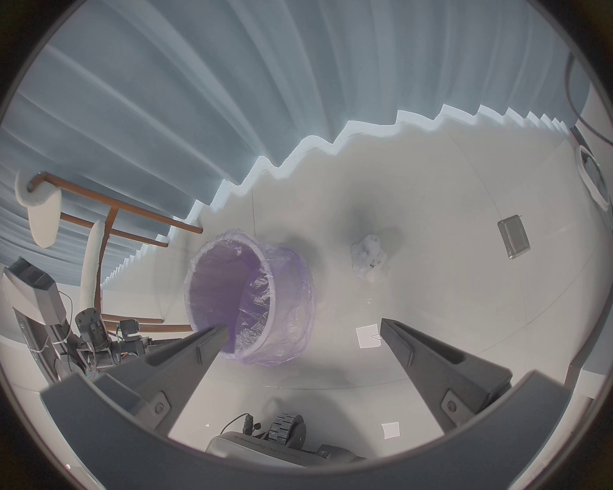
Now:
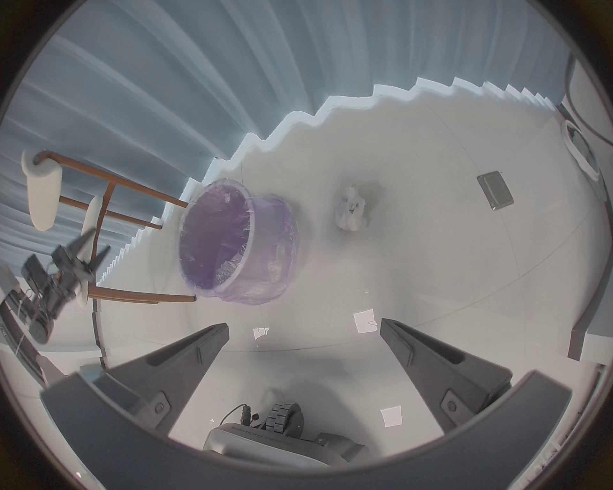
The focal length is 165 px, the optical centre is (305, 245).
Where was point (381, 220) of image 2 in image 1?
[399, 269]
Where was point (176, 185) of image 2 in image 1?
[182, 205]
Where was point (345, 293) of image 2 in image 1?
[358, 341]
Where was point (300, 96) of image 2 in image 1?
[318, 121]
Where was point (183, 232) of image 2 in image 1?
[194, 281]
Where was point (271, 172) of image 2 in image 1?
[284, 203]
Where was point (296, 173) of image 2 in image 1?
[311, 207]
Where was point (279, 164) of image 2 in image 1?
[292, 195]
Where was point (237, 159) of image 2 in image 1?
[247, 184]
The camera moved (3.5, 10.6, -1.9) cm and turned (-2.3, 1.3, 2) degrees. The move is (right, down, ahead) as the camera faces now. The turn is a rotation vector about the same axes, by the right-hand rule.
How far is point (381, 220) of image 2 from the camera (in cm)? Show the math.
Same point in image 1: (399, 269)
Lens distortion: too large to triangulate
Depth by eye ≈ 42.4 cm
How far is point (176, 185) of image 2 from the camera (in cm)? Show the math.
Same point in image 1: (182, 205)
Lens distortion: too large to triangulate
Depth by eye ≈ 68.9 cm
